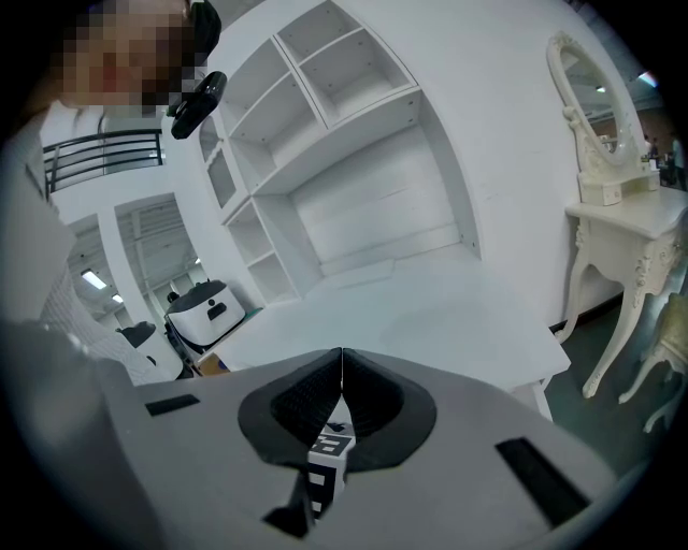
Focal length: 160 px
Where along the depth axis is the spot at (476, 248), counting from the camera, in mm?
Maybe 407 mm.
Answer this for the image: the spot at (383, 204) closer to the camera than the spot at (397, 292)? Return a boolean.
False
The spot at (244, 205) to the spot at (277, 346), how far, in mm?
Around 594 mm.
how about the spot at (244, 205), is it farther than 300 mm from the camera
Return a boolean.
True
